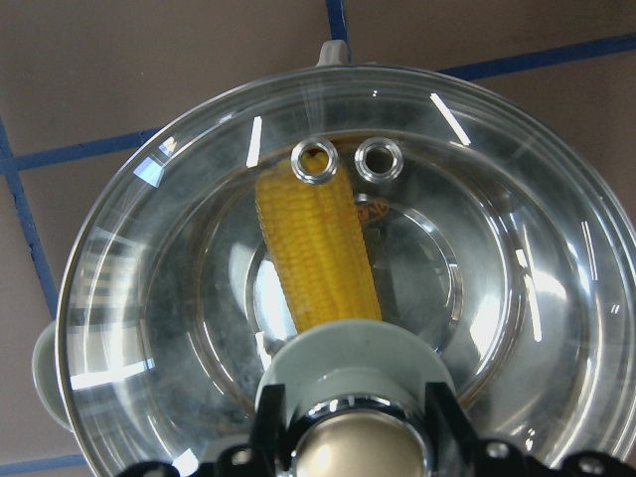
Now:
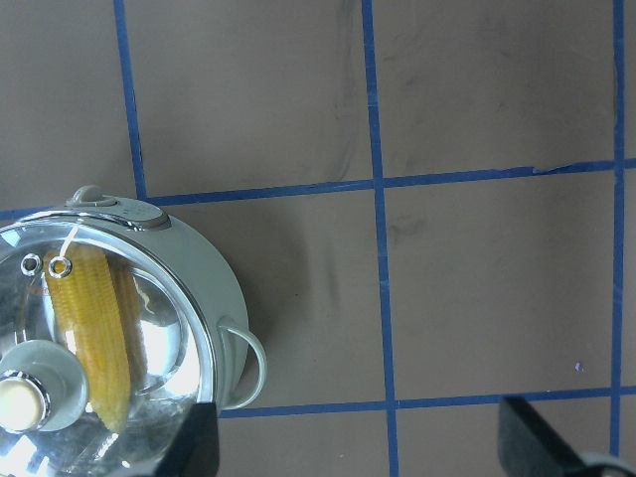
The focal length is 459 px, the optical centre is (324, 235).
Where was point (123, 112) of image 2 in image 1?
out of view
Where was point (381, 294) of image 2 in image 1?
out of view
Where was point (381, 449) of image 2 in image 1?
out of view
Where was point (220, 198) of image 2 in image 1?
[476, 74]
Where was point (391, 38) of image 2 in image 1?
out of view
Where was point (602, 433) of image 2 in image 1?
out of view
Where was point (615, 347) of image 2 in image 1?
out of view
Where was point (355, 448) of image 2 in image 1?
out of view
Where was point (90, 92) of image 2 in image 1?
out of view
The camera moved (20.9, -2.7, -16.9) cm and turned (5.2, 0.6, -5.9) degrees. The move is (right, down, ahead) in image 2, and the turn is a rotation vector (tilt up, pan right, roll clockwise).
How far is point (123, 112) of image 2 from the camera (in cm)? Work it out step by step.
In image 1: out of view, so can't triangulate
Estimated depth ≈ 46.2 cm
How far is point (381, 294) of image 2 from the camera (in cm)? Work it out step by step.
In image 1: out of view, so can't triangulate
Estimated depth ≈ 47.8 cm
